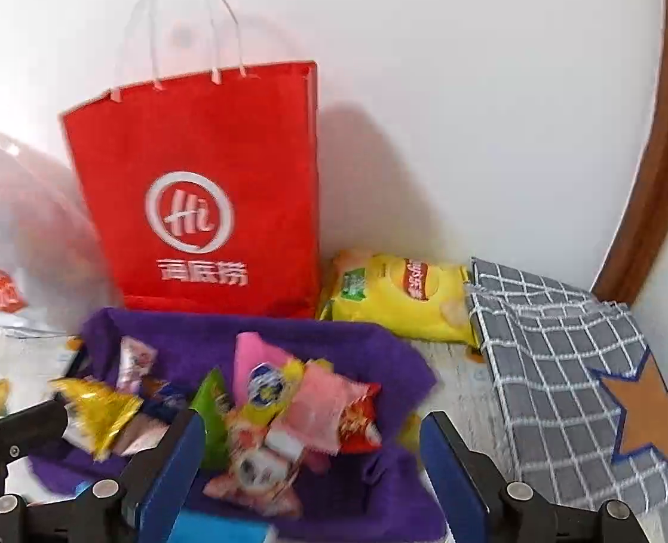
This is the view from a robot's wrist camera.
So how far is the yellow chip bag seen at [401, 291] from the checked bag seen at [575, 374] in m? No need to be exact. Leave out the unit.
0.23
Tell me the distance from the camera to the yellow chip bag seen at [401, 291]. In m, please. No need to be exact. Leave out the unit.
0.40
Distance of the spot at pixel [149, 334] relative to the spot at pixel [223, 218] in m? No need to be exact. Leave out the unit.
0.17
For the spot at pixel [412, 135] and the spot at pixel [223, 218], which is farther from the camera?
spot at pixel [412, 135]
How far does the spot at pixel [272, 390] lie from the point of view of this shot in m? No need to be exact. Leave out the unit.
0.27
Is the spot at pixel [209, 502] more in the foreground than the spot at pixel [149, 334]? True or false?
true
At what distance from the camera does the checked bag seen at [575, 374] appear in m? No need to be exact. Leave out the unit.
0.34
